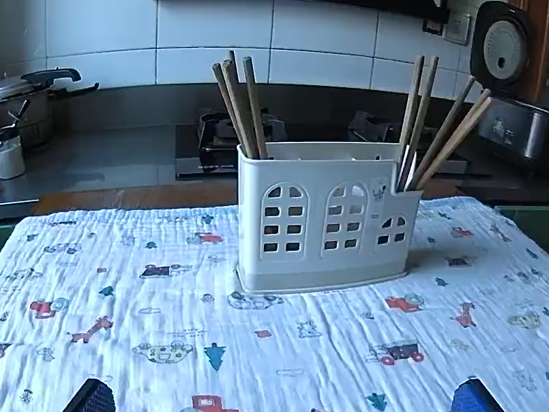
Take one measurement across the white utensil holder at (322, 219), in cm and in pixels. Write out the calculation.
Physical span ≈ 15.7 cm
Edges: (329, 142), (329, 288)
Span in pixels = 288 - 142 = 146 px
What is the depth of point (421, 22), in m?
1.15
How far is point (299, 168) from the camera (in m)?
0.37
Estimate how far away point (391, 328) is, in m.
0.39
